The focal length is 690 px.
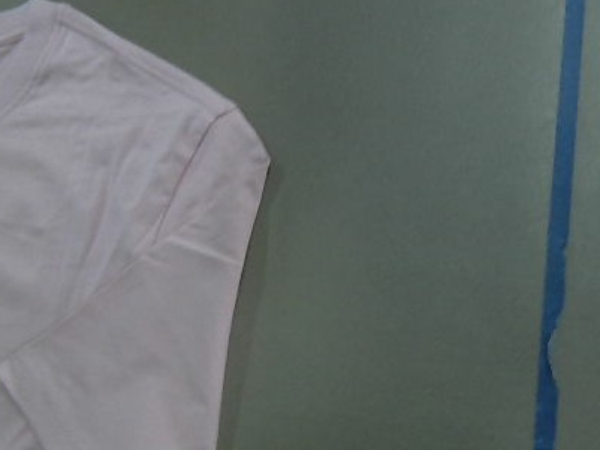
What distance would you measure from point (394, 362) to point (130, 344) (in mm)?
139

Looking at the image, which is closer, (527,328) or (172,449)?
(527,328)

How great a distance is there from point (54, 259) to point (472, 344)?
0.761 feet

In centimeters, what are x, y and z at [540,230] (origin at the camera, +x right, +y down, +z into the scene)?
(12.2, 0.3, 34.2)

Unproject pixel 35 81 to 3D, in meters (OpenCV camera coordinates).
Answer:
(-0.157, -0.086, 0.433)

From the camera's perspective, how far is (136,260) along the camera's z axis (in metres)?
0.386

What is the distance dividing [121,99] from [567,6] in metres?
0.258

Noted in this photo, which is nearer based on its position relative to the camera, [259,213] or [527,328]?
[527,328]

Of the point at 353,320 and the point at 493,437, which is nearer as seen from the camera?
the point at 493,437

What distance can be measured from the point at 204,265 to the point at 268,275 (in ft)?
0.117

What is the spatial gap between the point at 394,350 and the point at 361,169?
0.324 feet

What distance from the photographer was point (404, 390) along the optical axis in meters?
0.335

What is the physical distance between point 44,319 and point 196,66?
165 millimetres

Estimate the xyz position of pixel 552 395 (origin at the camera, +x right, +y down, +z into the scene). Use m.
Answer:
(0.120, 0.082, 0.319)

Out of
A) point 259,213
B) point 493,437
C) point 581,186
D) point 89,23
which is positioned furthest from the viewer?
point 89,23

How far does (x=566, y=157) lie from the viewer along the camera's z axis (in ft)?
1.146

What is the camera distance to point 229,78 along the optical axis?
1.332ft

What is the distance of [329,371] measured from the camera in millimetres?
346

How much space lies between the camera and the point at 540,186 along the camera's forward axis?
348 mm

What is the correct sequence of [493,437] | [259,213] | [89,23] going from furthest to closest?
[89,23] > [259,213] > [493,437]

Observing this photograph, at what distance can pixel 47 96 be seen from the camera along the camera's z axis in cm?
42.8

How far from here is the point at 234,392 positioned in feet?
1.161

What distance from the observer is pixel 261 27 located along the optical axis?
410 millimetres
